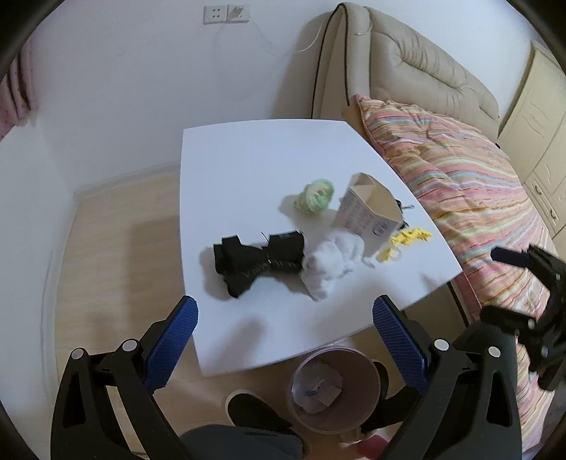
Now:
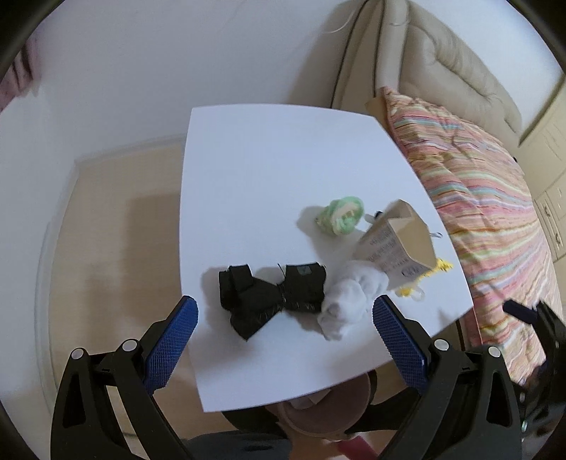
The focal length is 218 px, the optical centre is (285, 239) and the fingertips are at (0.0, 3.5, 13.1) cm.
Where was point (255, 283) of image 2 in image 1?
[244, 248]
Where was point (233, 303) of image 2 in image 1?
[225, 266]
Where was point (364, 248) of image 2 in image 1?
[338, 220]
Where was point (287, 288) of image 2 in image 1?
[270, 250]
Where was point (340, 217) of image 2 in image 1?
[312, 195]
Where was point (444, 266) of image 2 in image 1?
[422, 234]
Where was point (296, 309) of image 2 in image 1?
[281, 268]
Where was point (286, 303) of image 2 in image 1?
[271, 263]
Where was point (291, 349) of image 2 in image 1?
[280, 310]
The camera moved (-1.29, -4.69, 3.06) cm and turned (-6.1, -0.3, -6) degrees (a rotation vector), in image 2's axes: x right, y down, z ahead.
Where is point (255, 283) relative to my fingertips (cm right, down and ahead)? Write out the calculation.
In image 1: (244, 248)
Lens distortion: small
Without the rotation = (244, 248) rotated by (6.1, 0.3, 6) degrees = (246, 221)
Shift in y = 221 - 283 = -62 px
Pixels from centre = 221 - 239 = -18 px
Depth = (focal length * move down - pixels from centre * move ahead) / shift = (218 * (-4.69) - (-18) * 3.06) / (-62) = (-1022.42 - (-55.08)) / (-62) = -967.34 / (-62) = 15.6 cm
Right of the camera = (x - centre x) * depth / focal length = (255 - 285) * 15.6 / 218 = -2.1 cm
Down from the camera = (y - centre y) * depth / focal length = (283 - 239) * 15.6 / 218 = 3.1 cm
Offset = (right, down, depth) - fingertips = (-2.1, 3.1, 15.6) - (0.0, 3.5, 13.1) = (-2.1, -0.4, 2.5) cm
Would the fingertips close on that exact spot? no
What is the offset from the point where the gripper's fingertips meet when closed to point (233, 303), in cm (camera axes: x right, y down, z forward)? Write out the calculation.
In image 1: (225, 266)
Lens distortion: small
Without the rotation = (225, 266) rotated by (6.1, 0.3, 6) degrees = (225, 236)
Shift in y = 236 - 303 = -67 px
Pixels from centre = 236 - 239 = -3 px
Depth = (focal length * move down - pixels from centre * move ahead) / shift = (218 * (-4.69) - (-3) * 3.06) / (-67) = (-1022.42 - (-9.18)) / (-67) = -1013.24 / (-67) = 15.1 cm
Right of the camera: about -3.8 cm
Down from the camera: about 4.6 cm
Offset = (right, down, depth) - fingertips = (-3.8, 4.6, 15.1) - (0.0, 3.5, 13.1) = (-3.8, 1.1, 2.0) cm
Would the fingertips close on that exact spot? no
